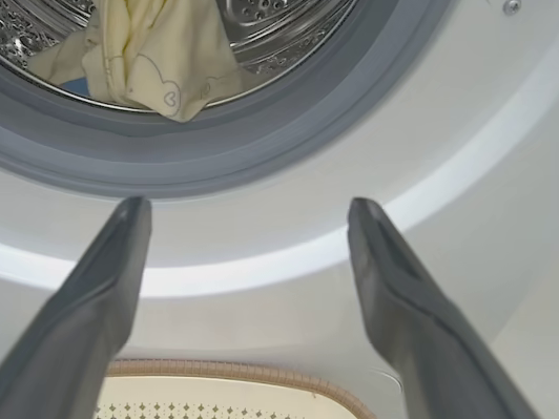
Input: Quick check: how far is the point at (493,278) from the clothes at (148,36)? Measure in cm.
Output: 30.8 cm
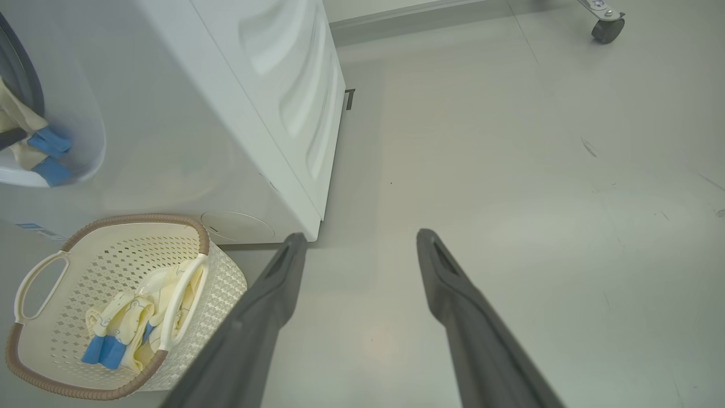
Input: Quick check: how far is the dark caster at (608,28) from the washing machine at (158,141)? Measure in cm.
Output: 88.1 cm
